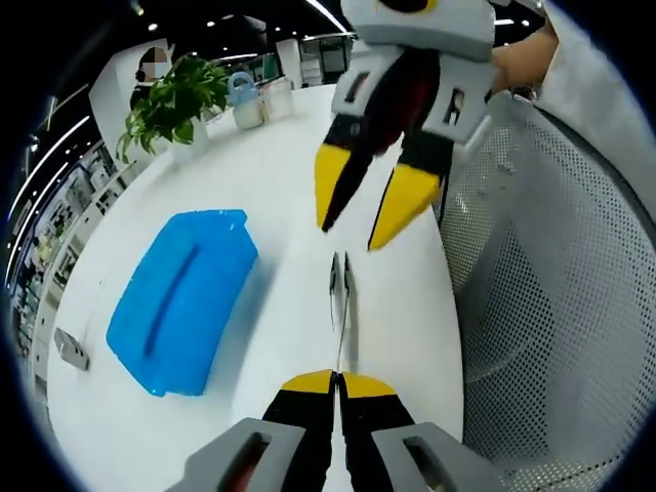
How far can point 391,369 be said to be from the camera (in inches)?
5.30

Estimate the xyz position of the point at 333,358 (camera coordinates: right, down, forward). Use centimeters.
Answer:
(-0.3, 6.8, 14.4)

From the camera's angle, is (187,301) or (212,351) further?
(187,301)

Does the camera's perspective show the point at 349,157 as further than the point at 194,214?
No

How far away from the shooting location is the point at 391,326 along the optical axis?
15.4cm

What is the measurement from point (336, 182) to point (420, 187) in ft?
0.14

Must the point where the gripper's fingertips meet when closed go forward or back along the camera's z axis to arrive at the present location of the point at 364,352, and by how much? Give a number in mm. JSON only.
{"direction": "forward", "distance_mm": 29}

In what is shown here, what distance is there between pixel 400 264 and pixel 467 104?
14.1cm

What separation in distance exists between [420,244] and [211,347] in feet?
0.69

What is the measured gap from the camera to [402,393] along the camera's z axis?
123mm

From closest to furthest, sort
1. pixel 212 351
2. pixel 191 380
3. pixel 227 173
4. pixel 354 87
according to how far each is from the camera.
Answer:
pixel 354 87, pixel 191 380, pixel 212 351, pixel 227 173

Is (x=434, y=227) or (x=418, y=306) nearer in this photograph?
(x=418, y=306)

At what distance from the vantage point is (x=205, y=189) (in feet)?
1.07

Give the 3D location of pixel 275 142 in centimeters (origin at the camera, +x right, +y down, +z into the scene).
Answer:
(-13.7, -26.1, 40.0)

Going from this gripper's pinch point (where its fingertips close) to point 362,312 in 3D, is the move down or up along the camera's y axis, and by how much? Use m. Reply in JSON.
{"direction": "up", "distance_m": 0.020}

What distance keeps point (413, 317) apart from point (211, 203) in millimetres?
321

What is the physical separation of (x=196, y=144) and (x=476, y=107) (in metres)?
0.70

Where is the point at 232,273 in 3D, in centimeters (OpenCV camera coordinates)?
(-9.4, 0.9, 17.4)

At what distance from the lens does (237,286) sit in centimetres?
17.9

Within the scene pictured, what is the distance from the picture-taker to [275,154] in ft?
1.18

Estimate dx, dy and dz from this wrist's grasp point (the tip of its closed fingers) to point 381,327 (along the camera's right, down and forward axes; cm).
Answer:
(2.9, -1.0, 3.9)

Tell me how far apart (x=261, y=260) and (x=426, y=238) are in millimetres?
166

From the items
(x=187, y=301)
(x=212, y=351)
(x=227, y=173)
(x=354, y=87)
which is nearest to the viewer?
(x=354, y=87)

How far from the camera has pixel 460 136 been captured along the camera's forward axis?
7.7 centimetres

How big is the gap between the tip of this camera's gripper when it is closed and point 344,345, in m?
0.03

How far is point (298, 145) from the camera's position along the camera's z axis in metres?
0.37

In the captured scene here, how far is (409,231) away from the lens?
0.682 feet
